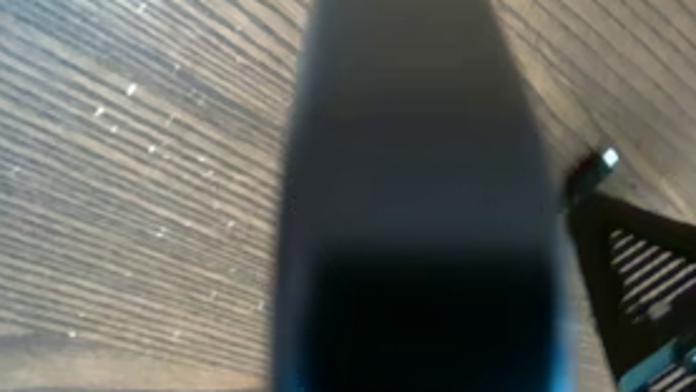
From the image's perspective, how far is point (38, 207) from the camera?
233 millimetres

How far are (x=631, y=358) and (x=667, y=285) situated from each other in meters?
0.029

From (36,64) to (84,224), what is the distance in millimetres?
50

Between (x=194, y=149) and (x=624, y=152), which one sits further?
(x=624, y=152)

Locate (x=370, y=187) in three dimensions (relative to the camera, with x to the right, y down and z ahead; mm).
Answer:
(1, 0, 48)

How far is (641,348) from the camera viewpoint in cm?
25.3

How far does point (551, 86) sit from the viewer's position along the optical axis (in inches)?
13.30

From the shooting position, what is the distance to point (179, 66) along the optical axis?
0.788ft

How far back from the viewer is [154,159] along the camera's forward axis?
24.7cm

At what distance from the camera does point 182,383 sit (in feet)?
0.953

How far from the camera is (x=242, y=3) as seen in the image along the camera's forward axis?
244 millimetres

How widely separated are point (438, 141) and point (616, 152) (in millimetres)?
354

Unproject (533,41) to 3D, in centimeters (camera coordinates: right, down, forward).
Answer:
(7.2, -6.0, 32.1)

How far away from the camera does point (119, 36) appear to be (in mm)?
227

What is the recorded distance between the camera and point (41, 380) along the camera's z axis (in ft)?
0.841

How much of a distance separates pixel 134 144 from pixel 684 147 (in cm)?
29.3

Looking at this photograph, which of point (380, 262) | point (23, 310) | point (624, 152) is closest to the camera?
point (380, 262)

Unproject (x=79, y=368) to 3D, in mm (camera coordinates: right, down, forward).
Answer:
(-86, 56, 263)

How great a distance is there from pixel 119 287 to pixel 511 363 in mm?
231

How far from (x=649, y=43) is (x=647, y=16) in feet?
0.044

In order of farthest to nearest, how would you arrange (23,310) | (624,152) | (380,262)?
(624,152)
(23,310)
(380,262)

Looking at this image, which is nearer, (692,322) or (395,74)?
(395,74)

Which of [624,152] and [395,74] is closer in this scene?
[395,74]
